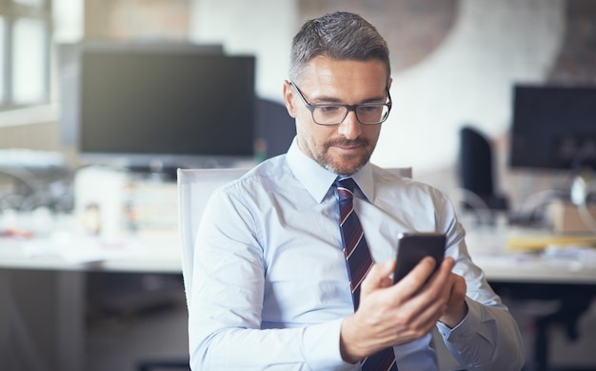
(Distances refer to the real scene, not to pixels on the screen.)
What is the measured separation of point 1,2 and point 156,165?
2412 millimetres

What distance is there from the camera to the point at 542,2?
572 centimetres

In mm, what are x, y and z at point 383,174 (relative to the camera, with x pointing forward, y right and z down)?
(1662, 172, -23)

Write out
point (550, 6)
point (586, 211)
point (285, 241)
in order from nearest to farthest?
point (285, 241), point (586, 211), point (550, 6)

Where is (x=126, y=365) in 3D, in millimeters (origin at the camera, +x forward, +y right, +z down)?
(3801, -795, 833)

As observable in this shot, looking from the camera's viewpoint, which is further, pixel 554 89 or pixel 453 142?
pixel 453 142

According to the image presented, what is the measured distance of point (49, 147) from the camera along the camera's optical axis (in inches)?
207

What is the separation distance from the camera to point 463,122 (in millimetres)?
5797

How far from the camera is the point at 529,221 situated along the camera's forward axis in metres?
3.30

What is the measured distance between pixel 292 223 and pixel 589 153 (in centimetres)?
190

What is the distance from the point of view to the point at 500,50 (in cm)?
577

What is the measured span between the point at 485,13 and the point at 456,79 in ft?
1.63

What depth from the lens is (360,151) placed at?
1438mm

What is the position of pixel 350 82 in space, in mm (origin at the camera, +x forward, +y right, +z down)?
(1401, 90, -175)

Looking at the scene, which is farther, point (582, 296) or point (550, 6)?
point (550, 6)

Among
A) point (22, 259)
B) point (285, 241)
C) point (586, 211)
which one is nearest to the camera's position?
point (285, 241)

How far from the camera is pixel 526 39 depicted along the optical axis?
5754mm

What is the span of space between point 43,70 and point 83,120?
9.34 ft

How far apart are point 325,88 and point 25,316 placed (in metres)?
1.98

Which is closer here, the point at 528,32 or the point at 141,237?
the point at 141,237

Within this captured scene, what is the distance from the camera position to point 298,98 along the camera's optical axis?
1.46m

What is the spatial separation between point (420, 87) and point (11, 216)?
3453mm

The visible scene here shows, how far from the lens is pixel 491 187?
4469mm
